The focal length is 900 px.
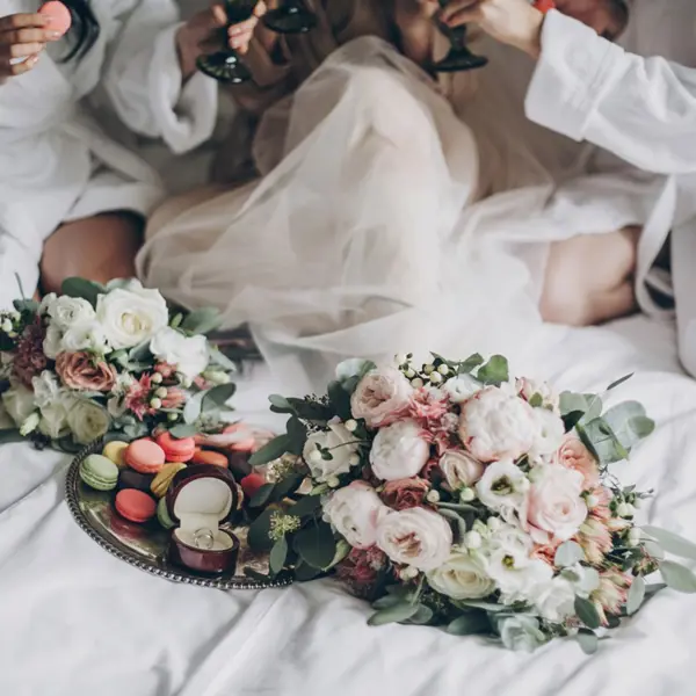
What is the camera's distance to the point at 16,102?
1169 millimetres

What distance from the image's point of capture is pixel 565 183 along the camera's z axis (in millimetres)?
1315

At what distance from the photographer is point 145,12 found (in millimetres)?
1242

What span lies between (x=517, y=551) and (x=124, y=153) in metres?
0.89

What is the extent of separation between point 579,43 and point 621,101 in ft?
0.29

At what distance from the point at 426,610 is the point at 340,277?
0.51 m

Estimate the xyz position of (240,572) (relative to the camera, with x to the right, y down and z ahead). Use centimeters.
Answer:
(-9, 19, 78)

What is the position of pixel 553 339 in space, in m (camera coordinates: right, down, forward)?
(0.27, -0.01, 1.17)

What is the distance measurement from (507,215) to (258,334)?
39 centimetres

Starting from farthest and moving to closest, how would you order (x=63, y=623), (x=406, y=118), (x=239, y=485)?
1. (x=406, y=118)
2. (x=239, y=485)
3. (x=63, y=623)

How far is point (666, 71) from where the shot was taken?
3.67ft

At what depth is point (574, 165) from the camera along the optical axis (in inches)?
53.4

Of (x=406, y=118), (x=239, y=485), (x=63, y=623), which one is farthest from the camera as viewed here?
(x=406, y=118)

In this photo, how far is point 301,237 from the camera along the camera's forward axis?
118 centimetres

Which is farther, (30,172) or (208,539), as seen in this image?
(30,172)

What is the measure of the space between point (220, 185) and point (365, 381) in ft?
2.39

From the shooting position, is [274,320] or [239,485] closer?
[239,485]

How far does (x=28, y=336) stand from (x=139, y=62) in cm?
47

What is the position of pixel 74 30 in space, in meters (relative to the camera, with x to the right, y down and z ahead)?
(-0.37, -0.43, 1.22)

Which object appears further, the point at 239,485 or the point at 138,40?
the point at 138,40

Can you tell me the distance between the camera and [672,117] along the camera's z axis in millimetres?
1110

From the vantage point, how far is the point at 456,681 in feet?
2.21

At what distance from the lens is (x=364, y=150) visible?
1.14m
